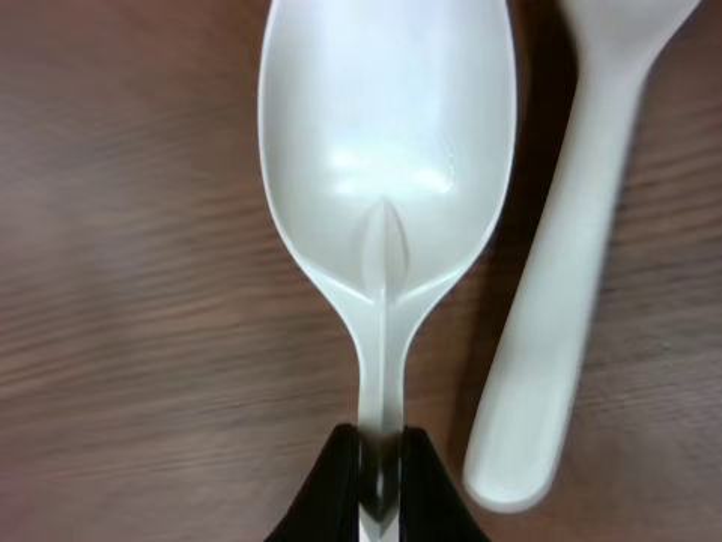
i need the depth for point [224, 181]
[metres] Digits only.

0.115

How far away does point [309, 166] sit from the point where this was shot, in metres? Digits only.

0.099

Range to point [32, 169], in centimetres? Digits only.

11.7

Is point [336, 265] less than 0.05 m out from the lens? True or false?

false

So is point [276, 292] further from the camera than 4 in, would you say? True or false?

true

